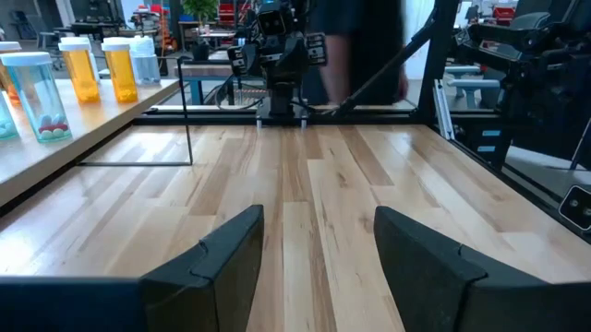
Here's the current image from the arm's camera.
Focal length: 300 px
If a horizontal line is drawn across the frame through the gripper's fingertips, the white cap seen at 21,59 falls above it.
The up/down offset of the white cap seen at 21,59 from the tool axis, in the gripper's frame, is 5.6 centimetres up.
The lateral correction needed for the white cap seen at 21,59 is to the left.
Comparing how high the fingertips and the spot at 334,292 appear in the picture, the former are higher.
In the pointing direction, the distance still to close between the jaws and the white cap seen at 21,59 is 11.4 centimetres.
